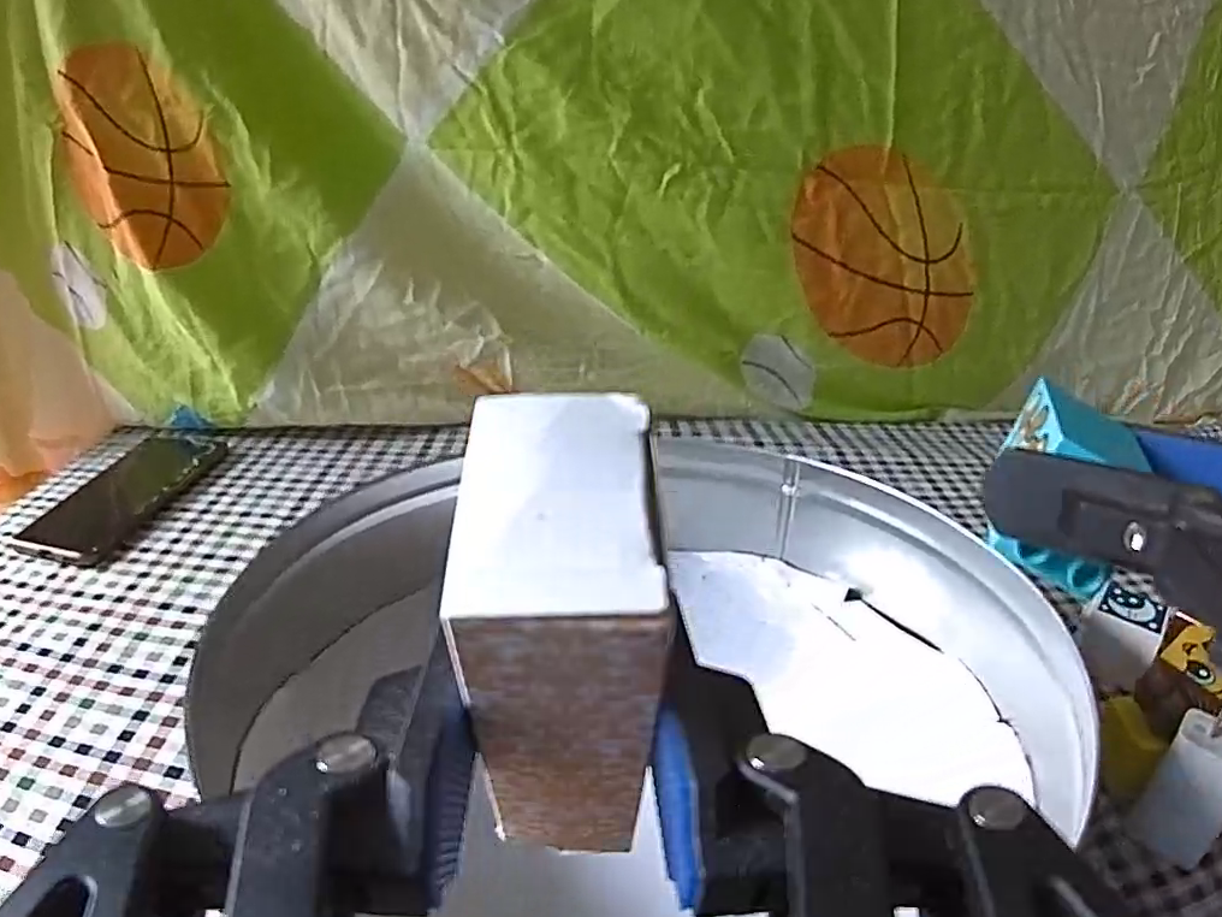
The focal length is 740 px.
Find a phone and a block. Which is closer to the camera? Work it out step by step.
Phone: at (123, 498), depth ~ 39.1 cm
Block: at (557, 617), depth ~ 7.8 cm
Compare the depths: 7.8 < 39.1
Answer: block
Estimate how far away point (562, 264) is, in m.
0.480
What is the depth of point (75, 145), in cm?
40.4
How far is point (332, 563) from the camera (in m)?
0.267
